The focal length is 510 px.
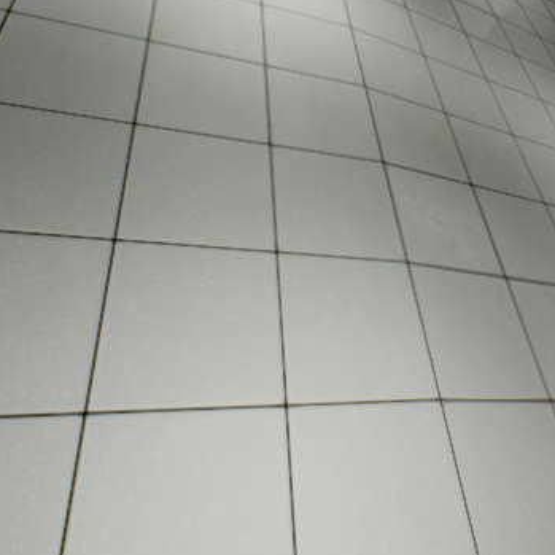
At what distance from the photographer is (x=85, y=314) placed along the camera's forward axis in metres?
1.52

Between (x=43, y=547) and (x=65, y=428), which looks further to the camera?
(x=65, y=428)

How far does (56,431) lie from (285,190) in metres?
1.02

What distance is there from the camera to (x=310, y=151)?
6.69 ft

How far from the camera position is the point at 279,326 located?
5.36 ft

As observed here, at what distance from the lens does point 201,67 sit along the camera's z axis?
83.3 inches

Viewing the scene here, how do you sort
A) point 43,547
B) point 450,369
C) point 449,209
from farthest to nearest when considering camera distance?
point 449,209, point 450,369, point 43,547

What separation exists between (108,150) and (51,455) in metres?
0.95

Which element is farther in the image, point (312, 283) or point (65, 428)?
point (312, 283)

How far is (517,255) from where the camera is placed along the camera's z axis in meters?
2.16

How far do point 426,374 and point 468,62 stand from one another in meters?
2.24

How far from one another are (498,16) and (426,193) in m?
2.54

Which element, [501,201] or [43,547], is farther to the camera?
[501,201]

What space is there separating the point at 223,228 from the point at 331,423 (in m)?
0.70

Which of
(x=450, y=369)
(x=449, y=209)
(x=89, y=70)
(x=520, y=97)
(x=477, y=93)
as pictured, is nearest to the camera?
(x=450, y=369)

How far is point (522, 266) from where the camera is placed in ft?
7.01

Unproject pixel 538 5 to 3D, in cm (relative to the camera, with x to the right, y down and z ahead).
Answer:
(250, -260, 421)

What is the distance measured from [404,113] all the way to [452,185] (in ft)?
1.48

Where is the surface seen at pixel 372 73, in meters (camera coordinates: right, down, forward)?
(0.49, -1.05, 2.44)

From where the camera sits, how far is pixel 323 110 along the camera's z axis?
219cm

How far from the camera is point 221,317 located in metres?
1.60

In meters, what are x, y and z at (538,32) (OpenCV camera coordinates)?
(2.24, -2.09, 3.80)

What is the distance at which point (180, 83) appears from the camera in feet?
6.69
